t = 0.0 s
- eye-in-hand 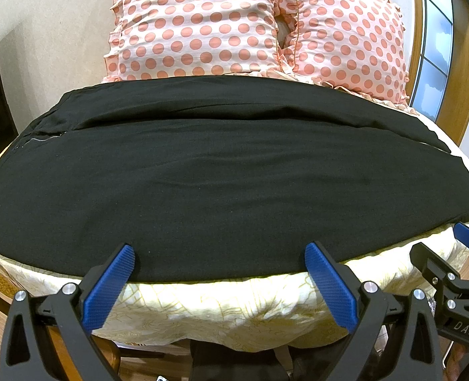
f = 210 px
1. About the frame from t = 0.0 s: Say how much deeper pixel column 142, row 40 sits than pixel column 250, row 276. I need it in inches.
That's about 10.0 inches.
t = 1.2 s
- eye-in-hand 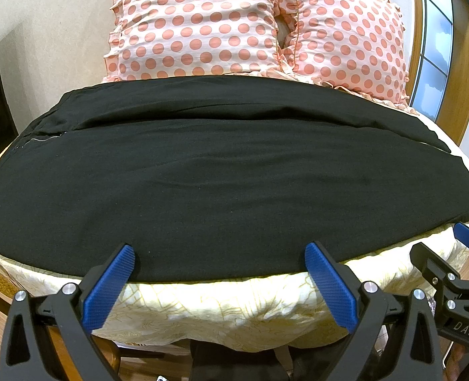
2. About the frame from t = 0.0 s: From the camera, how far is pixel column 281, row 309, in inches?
Maybe 3.4 inches.
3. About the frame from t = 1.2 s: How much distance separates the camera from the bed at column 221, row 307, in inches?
That's 3.3 inches.
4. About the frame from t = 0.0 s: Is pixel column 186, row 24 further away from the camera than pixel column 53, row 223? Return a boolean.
true
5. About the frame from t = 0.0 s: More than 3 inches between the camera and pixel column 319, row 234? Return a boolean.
true
